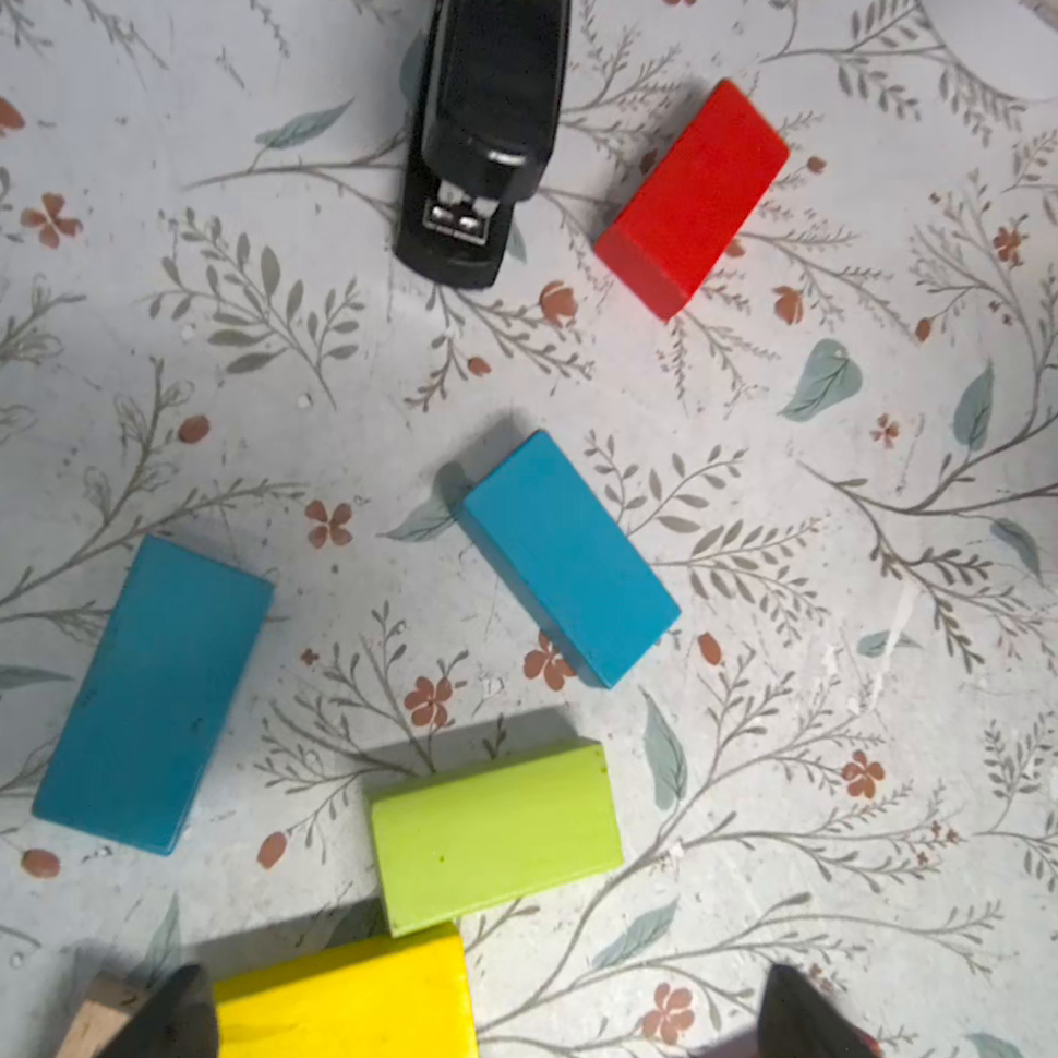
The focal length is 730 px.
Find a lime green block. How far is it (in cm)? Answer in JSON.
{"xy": [496, 831], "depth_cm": 17.7}
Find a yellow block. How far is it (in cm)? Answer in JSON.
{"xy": [350, 1028], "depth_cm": 16.3}
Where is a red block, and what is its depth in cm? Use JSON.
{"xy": [699, 195], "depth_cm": 20.6}
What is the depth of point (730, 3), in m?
0.233
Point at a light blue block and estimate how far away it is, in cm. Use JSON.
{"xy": [183, 627], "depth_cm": 16.2}
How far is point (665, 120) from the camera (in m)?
0.222
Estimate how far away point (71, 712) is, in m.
0.155
